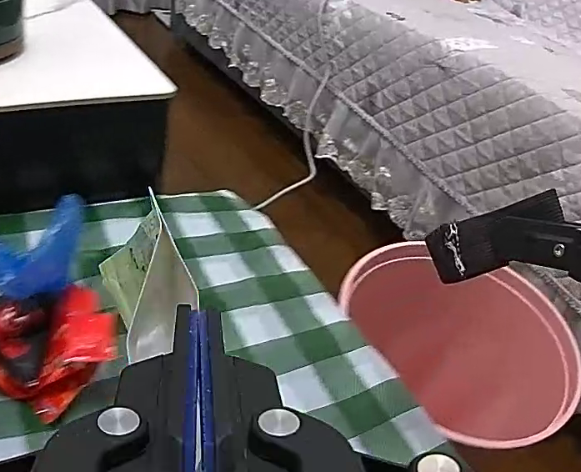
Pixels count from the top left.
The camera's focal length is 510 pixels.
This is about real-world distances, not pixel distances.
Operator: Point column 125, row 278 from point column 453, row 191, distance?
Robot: approximately 72.3 centimetres
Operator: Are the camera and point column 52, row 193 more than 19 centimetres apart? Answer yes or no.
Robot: yes
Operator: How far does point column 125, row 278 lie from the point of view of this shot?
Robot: approximately 18.3 centimetres
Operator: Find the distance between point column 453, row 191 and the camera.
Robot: approximately 81.9 centimetres
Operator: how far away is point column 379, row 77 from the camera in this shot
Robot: approximately 91.5 centimetres
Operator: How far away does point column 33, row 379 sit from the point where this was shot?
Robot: approximately 25.1 centimetres
